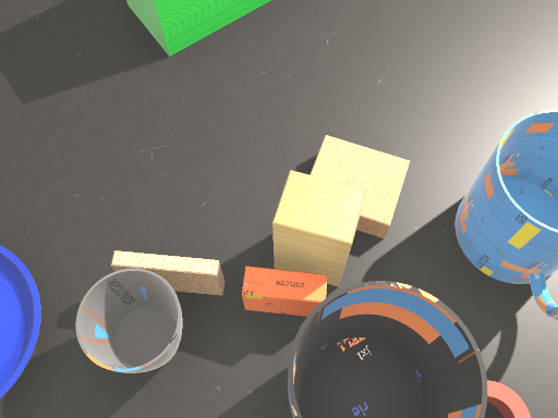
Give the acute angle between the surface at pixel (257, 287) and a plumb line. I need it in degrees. Approximately 90 degrees
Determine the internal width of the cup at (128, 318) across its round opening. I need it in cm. Approximately 6.0 centimetres
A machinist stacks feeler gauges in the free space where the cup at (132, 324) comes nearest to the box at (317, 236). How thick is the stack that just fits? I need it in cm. Approximately 7.0 centimetres
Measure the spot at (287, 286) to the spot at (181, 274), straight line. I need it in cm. Approximately 7.0 centimetres
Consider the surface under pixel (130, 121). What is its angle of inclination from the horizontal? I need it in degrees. Approximately 0 degrees
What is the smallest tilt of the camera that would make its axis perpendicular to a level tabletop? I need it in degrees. Approximately 24 degrees
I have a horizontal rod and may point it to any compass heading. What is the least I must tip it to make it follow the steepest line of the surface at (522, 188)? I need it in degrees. Approximately 0 degrees
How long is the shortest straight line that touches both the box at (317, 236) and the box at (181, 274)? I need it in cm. Approximately 3.7 centimetres
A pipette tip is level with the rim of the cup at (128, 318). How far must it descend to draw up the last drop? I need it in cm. Approximately 5.3 centimetres
